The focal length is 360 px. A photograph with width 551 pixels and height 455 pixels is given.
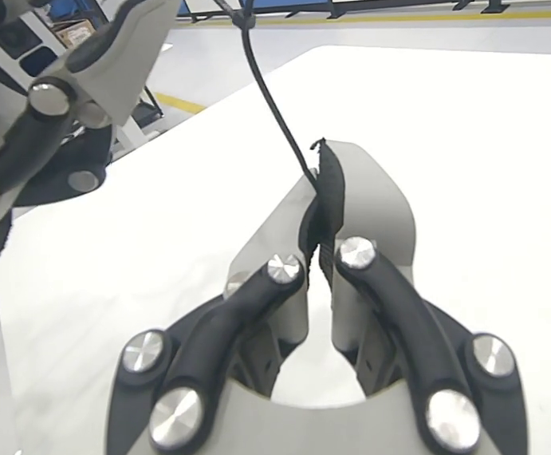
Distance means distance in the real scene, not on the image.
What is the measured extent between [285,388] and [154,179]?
0.32 m

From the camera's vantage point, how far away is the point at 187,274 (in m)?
0.34

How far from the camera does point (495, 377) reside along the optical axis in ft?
0.21

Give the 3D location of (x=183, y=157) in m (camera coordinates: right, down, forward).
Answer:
(-0.114, -0.095, 0.482)

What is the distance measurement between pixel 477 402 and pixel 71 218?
1.632ft

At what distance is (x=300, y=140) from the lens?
1.324ft

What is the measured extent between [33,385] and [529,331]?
343mm

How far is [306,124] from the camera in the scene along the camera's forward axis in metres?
0.42

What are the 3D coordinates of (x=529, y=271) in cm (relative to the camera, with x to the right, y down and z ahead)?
(16.1, 2.9, 20.5)

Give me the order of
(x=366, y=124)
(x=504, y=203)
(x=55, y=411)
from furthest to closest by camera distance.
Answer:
(x=366, y=124), (x=55, y=411), (x=504, y=203)

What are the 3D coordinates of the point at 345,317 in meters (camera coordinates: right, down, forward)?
(0.018, 0.021, 0.091)

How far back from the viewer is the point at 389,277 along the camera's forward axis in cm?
7.8

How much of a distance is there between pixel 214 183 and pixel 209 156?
58 mm

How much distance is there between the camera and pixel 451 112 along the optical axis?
330 millimetres

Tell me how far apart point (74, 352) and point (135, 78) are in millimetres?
284

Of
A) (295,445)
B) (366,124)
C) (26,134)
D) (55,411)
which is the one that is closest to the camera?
(295,445)

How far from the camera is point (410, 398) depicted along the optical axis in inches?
2.48

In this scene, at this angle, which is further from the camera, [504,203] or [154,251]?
[154,251]

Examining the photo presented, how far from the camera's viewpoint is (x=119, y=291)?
356 millimetres

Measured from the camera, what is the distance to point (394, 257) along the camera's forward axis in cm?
9.0

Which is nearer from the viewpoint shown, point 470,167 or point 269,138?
point 470,167
